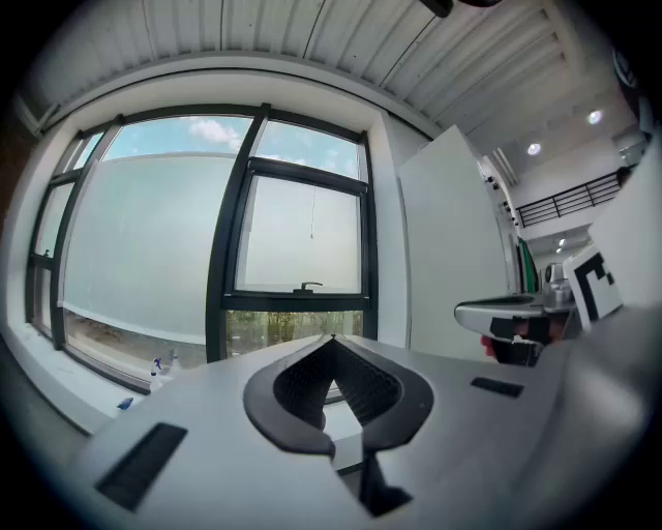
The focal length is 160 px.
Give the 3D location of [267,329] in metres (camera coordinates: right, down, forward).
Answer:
(-0.365, 0.386, 0.824)

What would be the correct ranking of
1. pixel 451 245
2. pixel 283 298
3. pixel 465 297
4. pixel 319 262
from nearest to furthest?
pixel 465 297, pixel 451 245, pixel 283 298, pixel 319 262

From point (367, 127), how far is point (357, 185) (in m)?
0.754

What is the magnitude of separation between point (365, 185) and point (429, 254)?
74.4cm

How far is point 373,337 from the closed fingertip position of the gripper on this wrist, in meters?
0.966

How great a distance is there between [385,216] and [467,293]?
670 mm

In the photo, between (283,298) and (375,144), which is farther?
(375,144)

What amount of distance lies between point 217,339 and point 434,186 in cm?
127.6

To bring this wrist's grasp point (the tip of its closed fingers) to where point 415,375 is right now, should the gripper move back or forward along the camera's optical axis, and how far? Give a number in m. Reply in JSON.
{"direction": "back", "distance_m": 0.056}

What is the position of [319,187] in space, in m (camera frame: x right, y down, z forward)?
(-0.086, -0.551, 1.082)

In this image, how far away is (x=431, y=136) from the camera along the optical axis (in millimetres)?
1278

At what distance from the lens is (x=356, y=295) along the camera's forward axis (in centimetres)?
97.1

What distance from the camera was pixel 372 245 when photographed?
1.035m

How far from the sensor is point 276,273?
881 millimetres

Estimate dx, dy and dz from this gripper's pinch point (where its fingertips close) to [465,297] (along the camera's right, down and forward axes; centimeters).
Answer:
(50.5, 7.9, 36.8)

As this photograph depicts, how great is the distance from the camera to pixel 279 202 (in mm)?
956

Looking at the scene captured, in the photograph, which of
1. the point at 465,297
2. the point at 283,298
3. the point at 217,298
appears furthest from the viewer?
the point at 283,298

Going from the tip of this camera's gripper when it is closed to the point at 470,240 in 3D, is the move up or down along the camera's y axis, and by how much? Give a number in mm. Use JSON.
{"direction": "up", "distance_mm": 138}

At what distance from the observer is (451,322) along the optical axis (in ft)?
1.698

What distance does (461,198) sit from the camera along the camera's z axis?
50.4 cm

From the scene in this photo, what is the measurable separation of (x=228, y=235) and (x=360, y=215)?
2.847ft

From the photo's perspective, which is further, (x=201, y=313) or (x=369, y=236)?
(x=369, y=236)

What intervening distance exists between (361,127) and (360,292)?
1509 millimetres

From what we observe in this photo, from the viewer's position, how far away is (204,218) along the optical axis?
743 mm

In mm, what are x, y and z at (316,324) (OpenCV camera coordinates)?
(-92, 385, 931)

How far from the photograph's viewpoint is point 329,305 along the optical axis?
0.901 m
